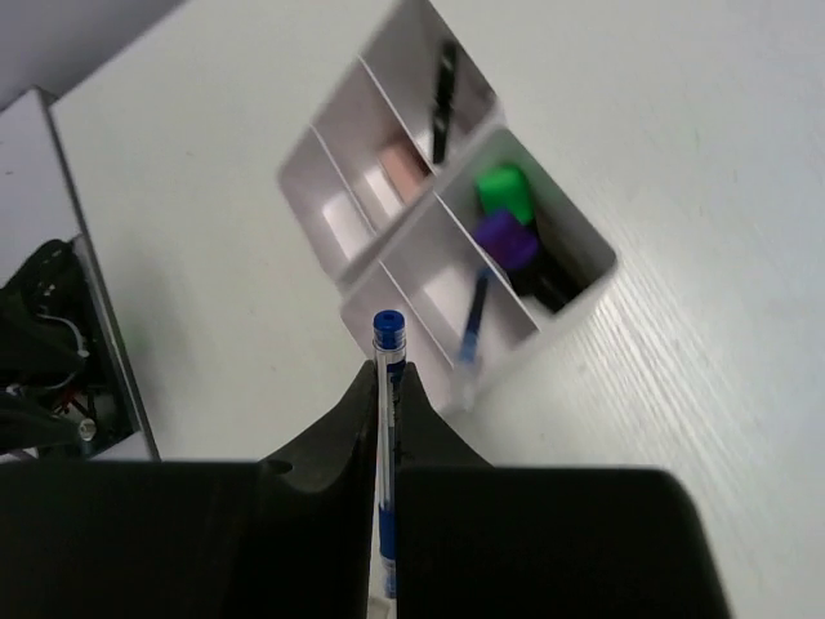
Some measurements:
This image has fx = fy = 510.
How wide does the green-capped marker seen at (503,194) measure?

About 2.9 centimetres, judging by the image.

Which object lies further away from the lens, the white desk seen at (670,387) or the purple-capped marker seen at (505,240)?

That would be the white desk.

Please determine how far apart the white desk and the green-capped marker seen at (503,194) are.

It's about 17.4 centimetres.

